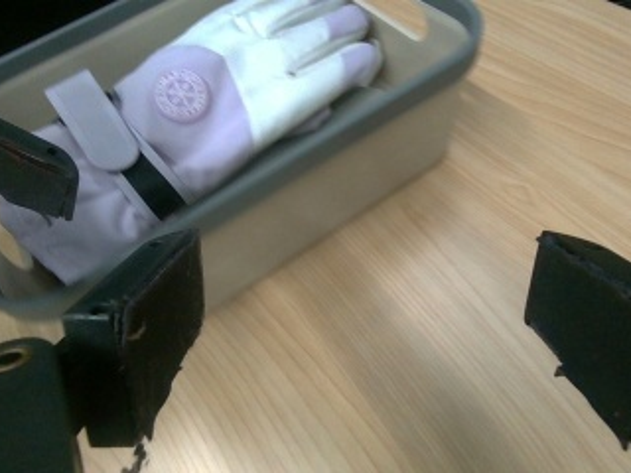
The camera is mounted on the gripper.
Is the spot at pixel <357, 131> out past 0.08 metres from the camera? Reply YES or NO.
YES
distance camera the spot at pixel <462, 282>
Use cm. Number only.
23.5
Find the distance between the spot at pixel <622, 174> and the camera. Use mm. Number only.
254
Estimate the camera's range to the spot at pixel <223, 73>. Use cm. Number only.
24.3
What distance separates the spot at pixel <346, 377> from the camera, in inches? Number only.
8.6
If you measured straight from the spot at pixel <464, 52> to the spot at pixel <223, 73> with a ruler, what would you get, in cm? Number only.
13.0
